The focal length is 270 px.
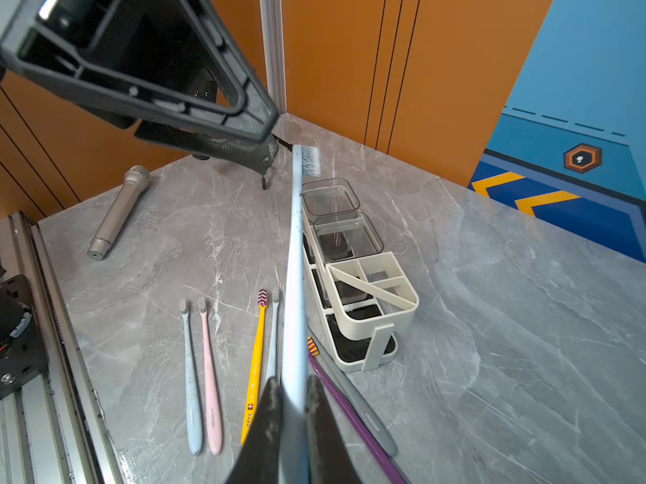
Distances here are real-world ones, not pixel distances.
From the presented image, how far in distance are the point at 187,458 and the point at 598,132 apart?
699 mm

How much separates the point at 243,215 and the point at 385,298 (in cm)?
34.5

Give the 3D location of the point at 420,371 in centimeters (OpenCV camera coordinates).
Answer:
(11.7, 14.8, 35.2)

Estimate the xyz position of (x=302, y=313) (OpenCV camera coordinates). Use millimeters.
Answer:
(-9, 26, 107)

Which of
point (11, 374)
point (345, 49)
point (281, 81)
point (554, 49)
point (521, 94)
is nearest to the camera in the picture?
point (11, 374)

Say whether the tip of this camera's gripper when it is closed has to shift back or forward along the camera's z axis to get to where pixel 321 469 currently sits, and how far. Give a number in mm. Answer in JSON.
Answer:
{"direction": "back", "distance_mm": 35}

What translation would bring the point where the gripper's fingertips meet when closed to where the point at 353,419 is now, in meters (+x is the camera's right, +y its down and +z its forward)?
(0.041, 0.131, 0.209)

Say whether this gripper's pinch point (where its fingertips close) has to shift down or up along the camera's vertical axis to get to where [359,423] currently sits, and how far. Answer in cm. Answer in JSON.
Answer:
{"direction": "down", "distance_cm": 13.4}

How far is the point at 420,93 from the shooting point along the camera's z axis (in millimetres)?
600

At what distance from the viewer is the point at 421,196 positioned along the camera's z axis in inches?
23.29

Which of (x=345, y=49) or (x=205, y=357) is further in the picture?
(x=345, y=49)

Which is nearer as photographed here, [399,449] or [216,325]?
[399,449]

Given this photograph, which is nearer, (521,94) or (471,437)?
(471,437)

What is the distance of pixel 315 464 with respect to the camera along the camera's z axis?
62 millimetres

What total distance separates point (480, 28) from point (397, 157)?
0.276 meters

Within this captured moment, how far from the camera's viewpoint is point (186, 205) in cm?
54.4

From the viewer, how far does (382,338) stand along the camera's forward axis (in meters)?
0.294

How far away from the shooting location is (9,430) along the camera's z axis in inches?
10.82

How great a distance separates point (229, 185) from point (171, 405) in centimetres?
41.9

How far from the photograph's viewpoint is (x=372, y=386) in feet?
1.104

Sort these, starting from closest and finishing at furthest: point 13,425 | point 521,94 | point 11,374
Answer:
point 13,425, point 11,374, point 521,94

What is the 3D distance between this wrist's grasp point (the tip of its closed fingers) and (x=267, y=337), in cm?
28.9

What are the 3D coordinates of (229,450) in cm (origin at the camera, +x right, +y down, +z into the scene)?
(-10.0, 20.7, 28.3)

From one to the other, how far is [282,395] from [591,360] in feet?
1.499

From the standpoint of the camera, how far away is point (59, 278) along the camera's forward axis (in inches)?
16.20

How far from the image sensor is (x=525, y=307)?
0.423 m

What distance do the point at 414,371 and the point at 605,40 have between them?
494 mm
